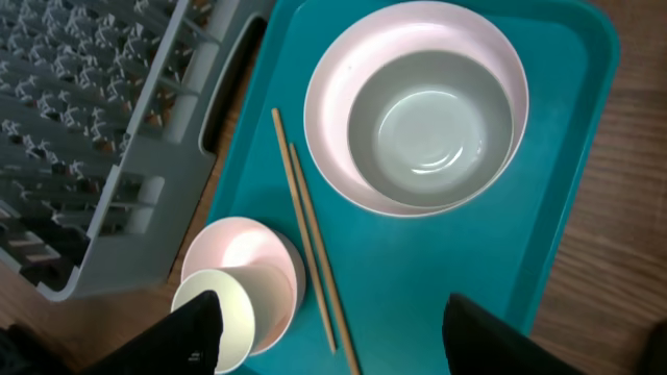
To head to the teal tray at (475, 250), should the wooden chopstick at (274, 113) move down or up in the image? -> down
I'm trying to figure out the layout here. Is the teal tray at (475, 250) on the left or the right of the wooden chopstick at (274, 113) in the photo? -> right
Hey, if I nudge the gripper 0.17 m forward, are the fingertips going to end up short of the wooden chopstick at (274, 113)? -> yes
